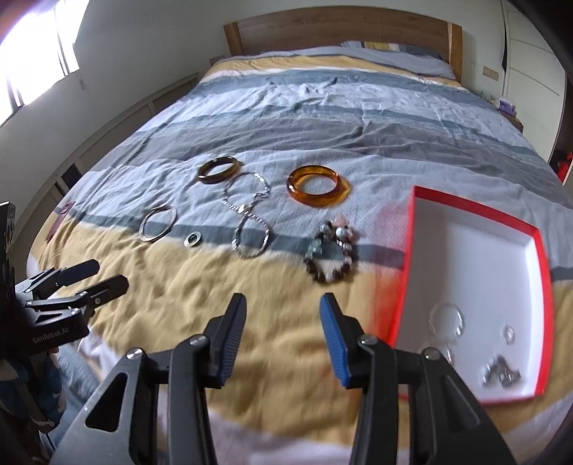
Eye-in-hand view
Seen from the camera, which is farther off, point column 271, row 61 or point column 191, row 301? Tell me briefly.
I think point column 271, row 61.
Not the pixel distance, the real one: how far is point column 191, row 301 from point column 447, row 164, in cm? Tell me briefly.
Just about 41.7 cm.
How far does the camera sit from point column 199, row 67, in cm? Tell me briefly.
Estimated at 149.3 cm.
Say how far point column 199, row 67 is from point column 319, row 125. Give it in cm. Tell me briefly.
Approximately 199.6 cm.
Tell me the distance from the camera to point column 294, row 411. Give it in cm. Tell me briefly.
Looks like 13.2 cm.
How far away does point column 319, row 125 sit from the point where this was shot, in cm? Tell me briefly.
Roughly 40.6 cm from the viewpoint.
